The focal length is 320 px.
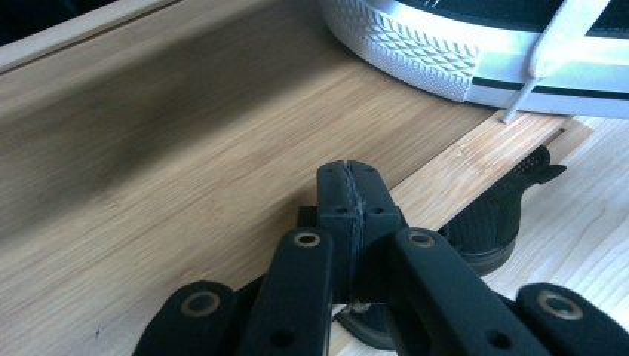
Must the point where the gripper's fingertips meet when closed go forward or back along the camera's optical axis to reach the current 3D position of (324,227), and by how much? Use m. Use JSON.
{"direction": "back", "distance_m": 0.037}

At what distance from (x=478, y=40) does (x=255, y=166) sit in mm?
97

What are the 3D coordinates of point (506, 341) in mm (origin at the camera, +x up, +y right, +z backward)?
(-24, 28, -47)

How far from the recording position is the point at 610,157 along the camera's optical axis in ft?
1.083

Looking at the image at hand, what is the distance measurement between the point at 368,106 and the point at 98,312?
12.7 centimetres

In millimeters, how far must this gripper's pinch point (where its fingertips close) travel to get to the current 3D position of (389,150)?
32

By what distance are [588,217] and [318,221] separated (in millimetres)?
340

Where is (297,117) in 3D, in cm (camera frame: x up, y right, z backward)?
(2.7, -0.8, -14.3)

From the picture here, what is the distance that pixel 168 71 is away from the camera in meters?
0.167

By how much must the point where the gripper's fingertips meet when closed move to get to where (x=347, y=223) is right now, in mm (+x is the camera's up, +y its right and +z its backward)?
(-3, -2, 38)

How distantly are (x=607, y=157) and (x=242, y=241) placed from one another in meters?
0.396

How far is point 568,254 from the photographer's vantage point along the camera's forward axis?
0.928ft

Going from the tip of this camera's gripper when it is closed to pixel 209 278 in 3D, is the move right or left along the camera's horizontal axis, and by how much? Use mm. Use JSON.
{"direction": "left", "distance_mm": 45}

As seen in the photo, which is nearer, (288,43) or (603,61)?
(603,61)

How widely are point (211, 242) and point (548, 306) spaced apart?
0.097 metres

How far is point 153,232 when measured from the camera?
0.119 meters

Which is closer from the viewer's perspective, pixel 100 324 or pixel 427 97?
pixel 100 324

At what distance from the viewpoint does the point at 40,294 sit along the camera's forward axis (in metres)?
0.109

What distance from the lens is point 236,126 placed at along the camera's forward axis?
0.470 ft

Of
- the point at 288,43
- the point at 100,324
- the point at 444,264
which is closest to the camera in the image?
the point at 444,264

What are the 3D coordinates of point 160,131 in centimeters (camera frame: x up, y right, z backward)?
(2.1, -7.0, -14.5)

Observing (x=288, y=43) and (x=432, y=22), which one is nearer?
(x=432, y=22)

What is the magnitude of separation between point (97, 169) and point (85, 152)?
14 mm

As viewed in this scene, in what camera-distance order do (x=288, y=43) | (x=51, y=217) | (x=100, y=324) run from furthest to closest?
(x=288, y=43) → (x=51, y=217) → (x=100, y=324)

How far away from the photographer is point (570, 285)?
10.61 inches

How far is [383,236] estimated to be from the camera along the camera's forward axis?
7.6 cm

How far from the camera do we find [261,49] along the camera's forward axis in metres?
0.171
